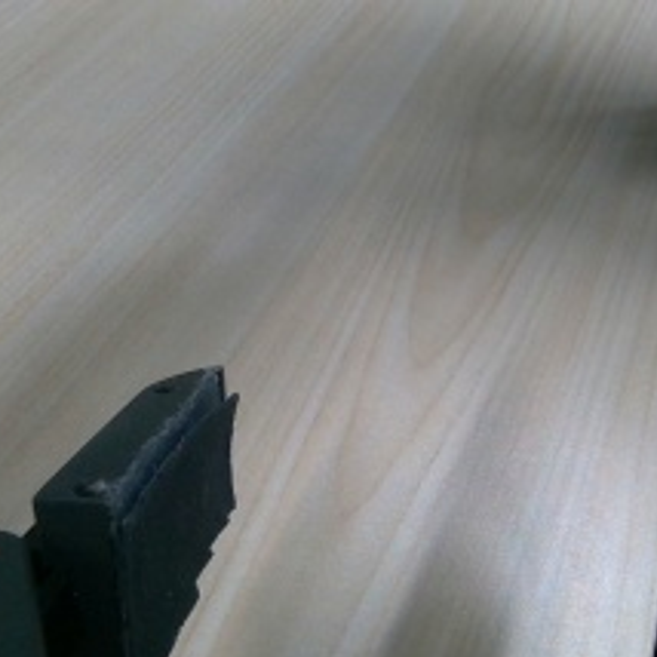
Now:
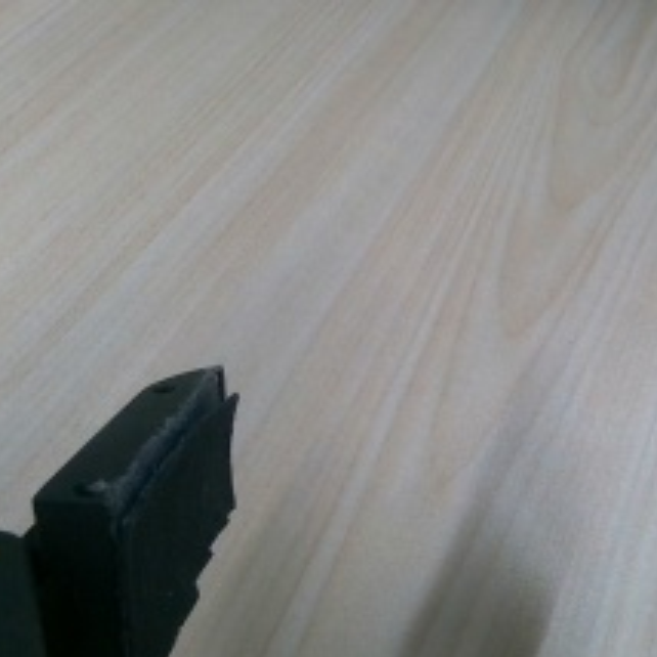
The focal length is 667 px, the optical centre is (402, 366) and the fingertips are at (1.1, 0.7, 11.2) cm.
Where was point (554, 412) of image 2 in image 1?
[460, 441]
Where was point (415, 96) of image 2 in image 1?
[332, 131]
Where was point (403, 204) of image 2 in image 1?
[315, 238]
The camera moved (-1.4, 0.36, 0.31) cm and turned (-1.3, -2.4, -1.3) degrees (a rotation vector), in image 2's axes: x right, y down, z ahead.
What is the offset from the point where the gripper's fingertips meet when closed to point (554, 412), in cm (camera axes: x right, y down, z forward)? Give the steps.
Match in image 1: (460, 441)
Lens distortion: small
Without the rotation = (460, 441) rotated by (1.3, 2.4, 1.3) degrees = (487, 428)
Disparity in x = 487 - 554 = -67 px
Pixels from centre = 487 - 402 = 85 px
Depth = (focal length * move right - pixels from centre * move ahead) / disparity = (667 * (-1.4) - 85 * 0.31) / (-67) = (-933.8 - 26.35) / (-67) = -960.15 / (-67) = 14.3 cm
Right of the camera = (x - centre x) * depth / focal length = (554 - 402) * 14.3 / 667 = 3.3 cm
Down from the camera = (y - centre y) * depth / focal length = (412 - 366) * 14.3 / 667 = 1.0 cm
From the fingertips = (right, down, depth) - fingertips = (3.3, 1.0, 14.3) - (1.1, 0.7, 11.2) = (2.2, 0.3, 3.1) cm
Between the fingers? no
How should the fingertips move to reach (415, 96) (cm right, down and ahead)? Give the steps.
Match in image 1: (332, 131)
Lens distortion: small
Without the rotation = (332, 131) rotated by (1.3, 2.4, 1.3) degrees = (365, 113)
Disparity in x = 365 - 415 = -50 px
Pixels from centre = 365 - 402 = -37 px
Depth = (focal length * move right - pixels from centre * move ahead) / disparity = (667 * (-1.4) - (-37) * 0.31) / (-50) = (-933.8 - (-11.47)) / (-50) = -922.33 / (-50) = 18.4 cm
Right of the camera = (x - centre x) * depth / focal length = (415 - 402) * 18.4 / 667 = 0.4 cm
Down from the camera = (y - centre y) * depth / focal length = (96 - 366) * 18.4 / 667 = -7.4 cm
From the fingertips = (right, down, depth) - fingertips = (0.4, -7.4, 18.4) - (1.1, 0.7, 11.2) = (-0.7, -8.1, 7.2) cm
Between the fingers? no
